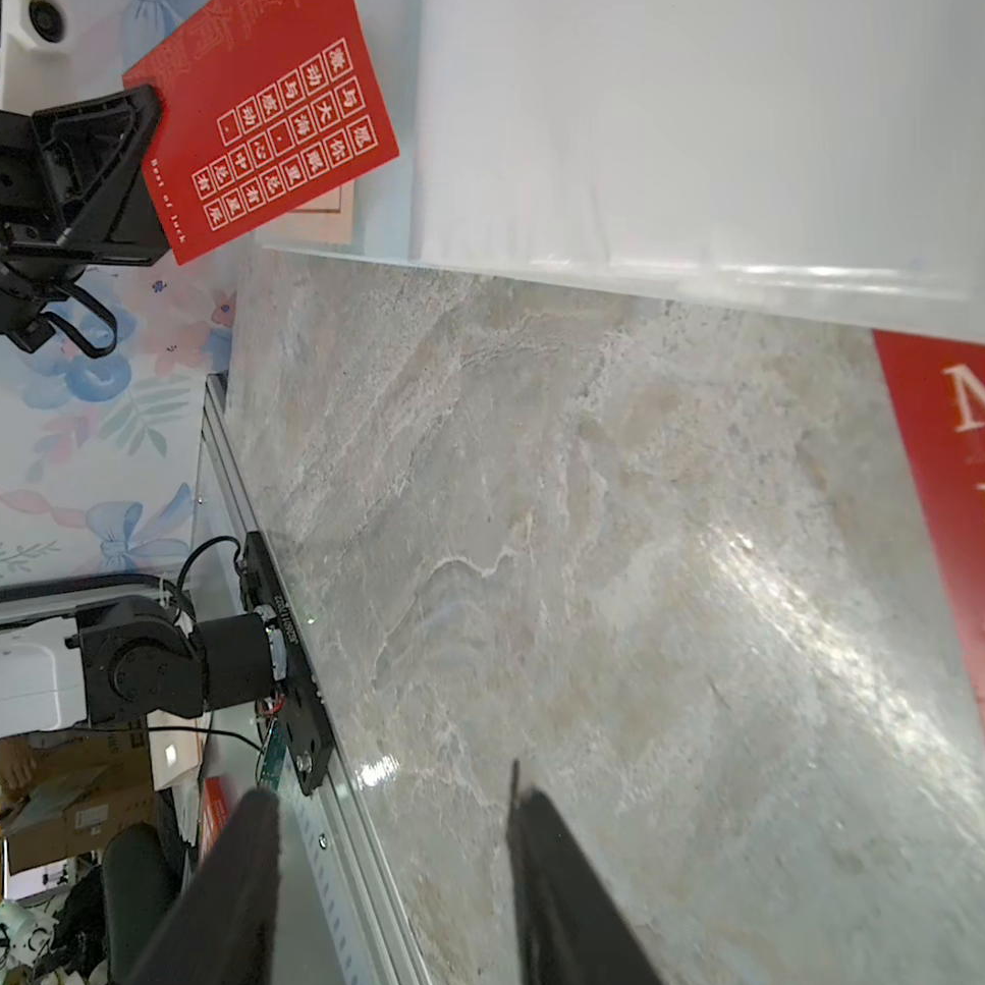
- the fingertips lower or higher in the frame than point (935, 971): higher
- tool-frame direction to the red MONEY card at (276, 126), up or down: up
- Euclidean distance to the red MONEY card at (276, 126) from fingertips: 272 mm
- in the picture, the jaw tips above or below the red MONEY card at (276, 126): below
